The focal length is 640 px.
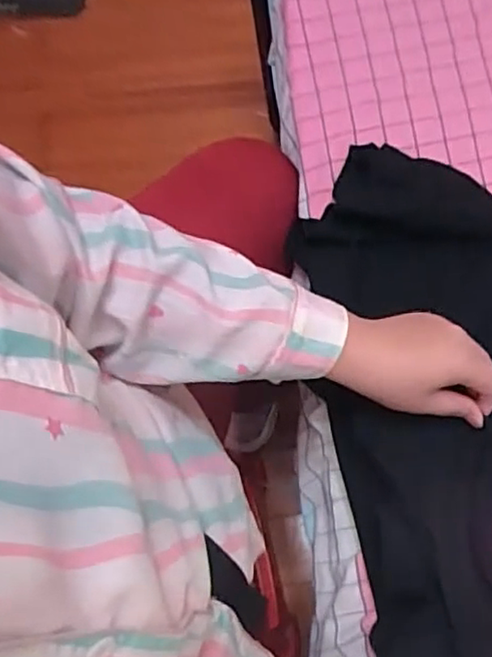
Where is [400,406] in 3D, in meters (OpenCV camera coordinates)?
(0.124, 0.063, 0.494)

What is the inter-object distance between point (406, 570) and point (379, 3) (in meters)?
0.620

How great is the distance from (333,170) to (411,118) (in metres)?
0.106

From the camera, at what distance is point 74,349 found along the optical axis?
0.337m

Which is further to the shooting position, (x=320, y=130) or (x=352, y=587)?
(x=320, y=130)

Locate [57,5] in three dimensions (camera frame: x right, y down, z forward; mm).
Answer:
(-365, -637, 1511)

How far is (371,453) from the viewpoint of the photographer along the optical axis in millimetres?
559

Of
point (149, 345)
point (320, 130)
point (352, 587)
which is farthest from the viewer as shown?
point (320, 130)

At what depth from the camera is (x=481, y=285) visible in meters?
0.603

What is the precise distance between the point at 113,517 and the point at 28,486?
0.158 ft

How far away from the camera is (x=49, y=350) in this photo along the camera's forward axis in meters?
0.311

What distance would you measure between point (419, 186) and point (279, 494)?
0.630m

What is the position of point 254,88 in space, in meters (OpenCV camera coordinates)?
(0.031, -0.474, 1.409)

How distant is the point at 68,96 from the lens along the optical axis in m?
1.452

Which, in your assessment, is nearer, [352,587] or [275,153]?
[352,587]

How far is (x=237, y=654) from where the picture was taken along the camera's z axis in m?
0.442

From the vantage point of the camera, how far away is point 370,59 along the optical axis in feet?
2.493

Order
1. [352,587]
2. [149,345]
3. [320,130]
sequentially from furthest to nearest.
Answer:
[320,130]
[352,587]
[149,345]

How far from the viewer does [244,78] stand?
1426 mm

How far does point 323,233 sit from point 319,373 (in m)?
0.218

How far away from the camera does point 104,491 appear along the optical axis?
0.305 m

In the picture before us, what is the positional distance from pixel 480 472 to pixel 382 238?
0.251m
